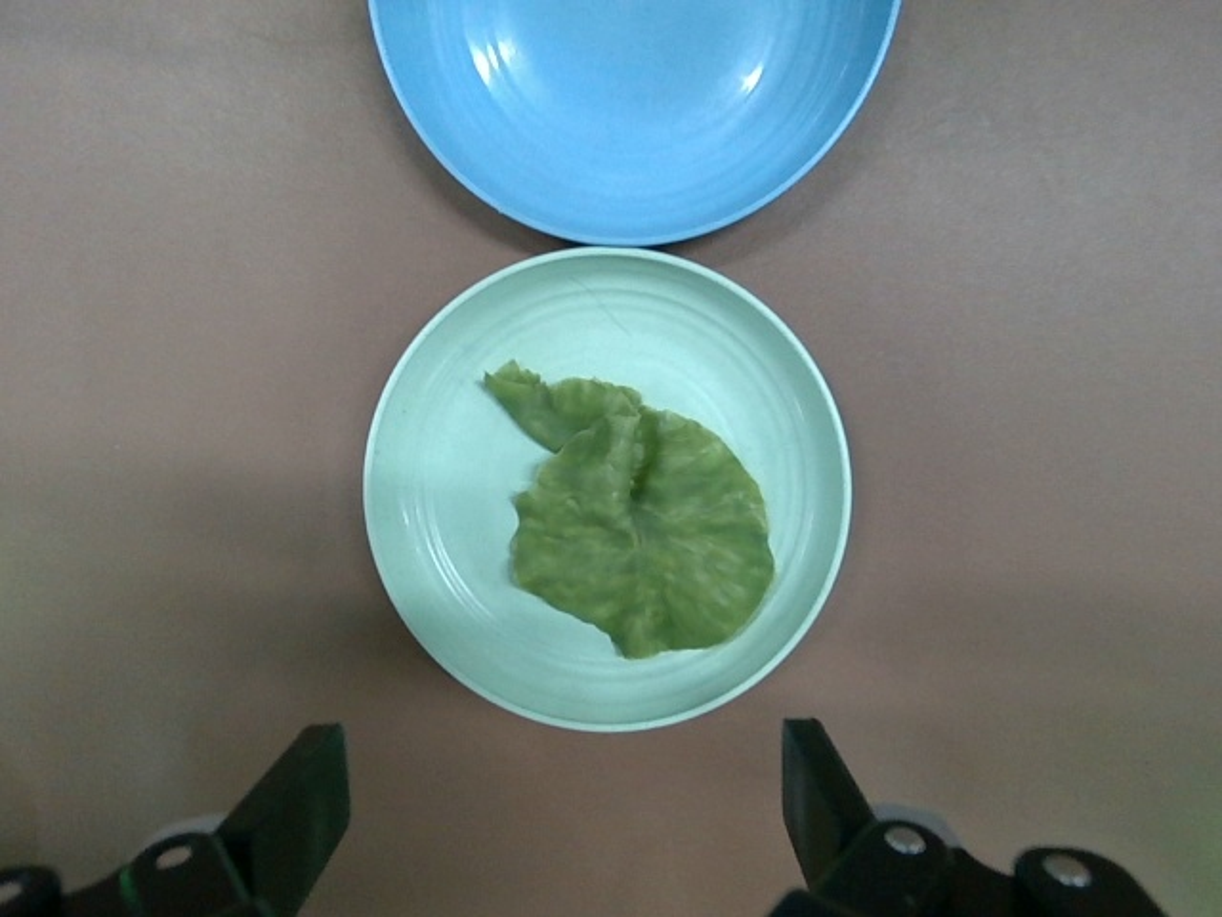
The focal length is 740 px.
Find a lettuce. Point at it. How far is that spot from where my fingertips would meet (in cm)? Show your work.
Where the fingertips would meet: at (567, 730), depth: about 16.4 cm
Lettuce: at (642, 516), depth: about 31.0 cm
Forward = object depth - fingertip depth = 31.0 - 16.4 = 14.6 cm
Right of the fingertips: about 2.2 cm
Down from the fingertips: about -3.7 cm
Total distance = sqrt(forward^2 + right^2 + down^2) = sqrt(14.6^2 + 2.2^2 + (-3.7)^2) = 15.2 cm
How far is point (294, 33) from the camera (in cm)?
30.7
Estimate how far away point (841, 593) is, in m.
0.326
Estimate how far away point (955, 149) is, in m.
0.294
